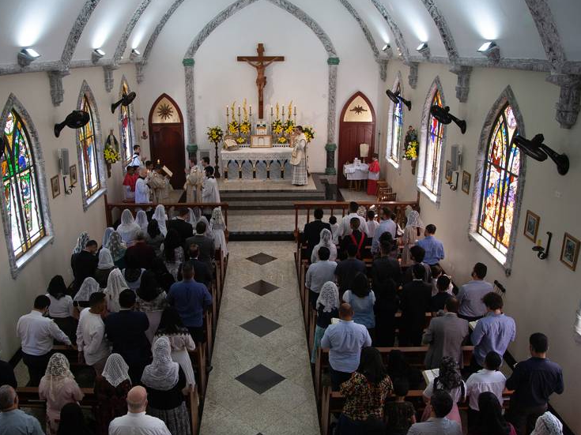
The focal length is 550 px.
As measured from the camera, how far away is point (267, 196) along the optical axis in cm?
1596

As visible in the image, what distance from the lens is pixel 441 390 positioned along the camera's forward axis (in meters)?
4.44

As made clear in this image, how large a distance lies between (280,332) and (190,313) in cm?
237

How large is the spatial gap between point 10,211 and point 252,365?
4.48m

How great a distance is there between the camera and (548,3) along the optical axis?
6.12 meters

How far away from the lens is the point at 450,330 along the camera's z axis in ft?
20.3

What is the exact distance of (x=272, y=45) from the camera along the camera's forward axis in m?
17.4

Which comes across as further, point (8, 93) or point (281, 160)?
point (281, 160)

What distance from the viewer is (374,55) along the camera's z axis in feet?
56.9

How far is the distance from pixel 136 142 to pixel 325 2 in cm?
711

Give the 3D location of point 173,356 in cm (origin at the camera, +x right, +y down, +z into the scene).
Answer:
(-128, 152, 596)

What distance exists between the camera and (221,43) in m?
17.3

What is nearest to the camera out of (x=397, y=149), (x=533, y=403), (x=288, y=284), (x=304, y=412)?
(x=533, y=403)

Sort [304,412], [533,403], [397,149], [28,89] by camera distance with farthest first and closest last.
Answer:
1. [397,149]
2. [28,89]
3. [304,412]
4. [533,403]

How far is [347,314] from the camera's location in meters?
5.93

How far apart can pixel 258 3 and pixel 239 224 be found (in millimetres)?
7242

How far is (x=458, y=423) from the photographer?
15.1 ft

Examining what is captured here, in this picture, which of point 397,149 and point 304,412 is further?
point 397,149

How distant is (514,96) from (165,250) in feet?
19.0

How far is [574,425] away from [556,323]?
1185 millimetres

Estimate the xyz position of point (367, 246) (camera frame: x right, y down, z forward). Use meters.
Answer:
(1.50, 0.57, 10.82)

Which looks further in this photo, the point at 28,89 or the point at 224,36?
the point at 224,36

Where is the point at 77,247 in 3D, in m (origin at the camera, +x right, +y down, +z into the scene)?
(-3.42, 0.48, 8.69)
